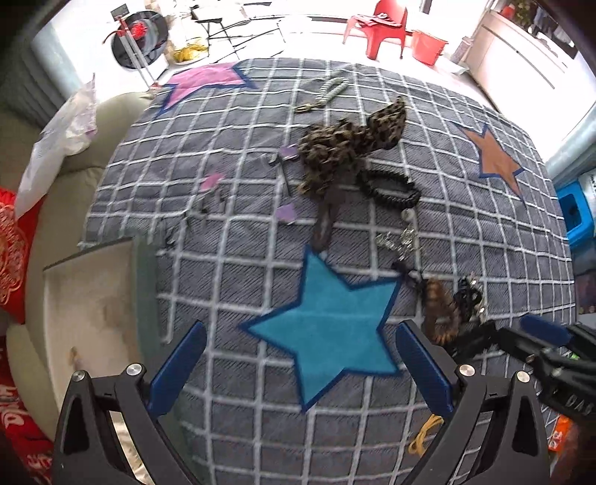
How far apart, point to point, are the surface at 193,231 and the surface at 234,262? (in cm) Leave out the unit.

5.1

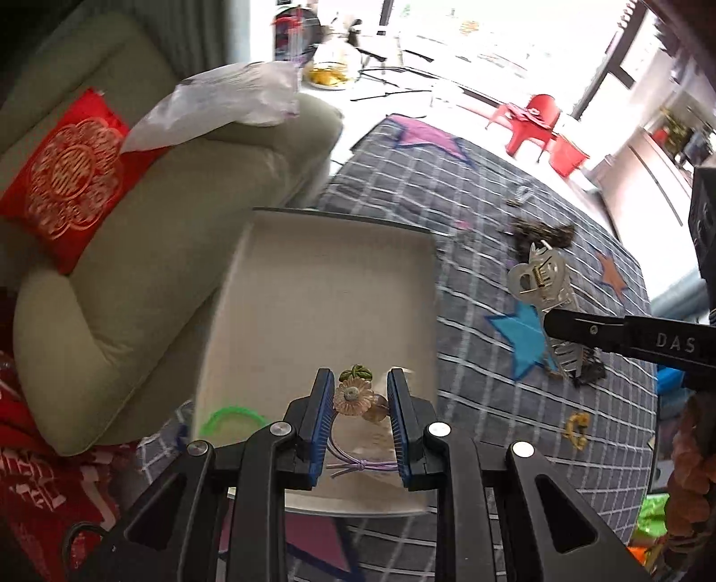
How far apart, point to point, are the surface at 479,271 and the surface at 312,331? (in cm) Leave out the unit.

21.8

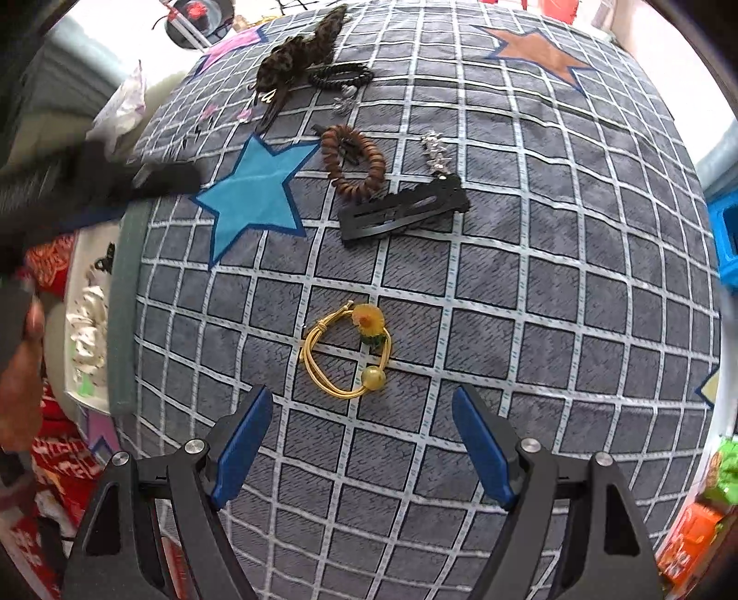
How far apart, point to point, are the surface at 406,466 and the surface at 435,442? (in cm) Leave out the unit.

2.2

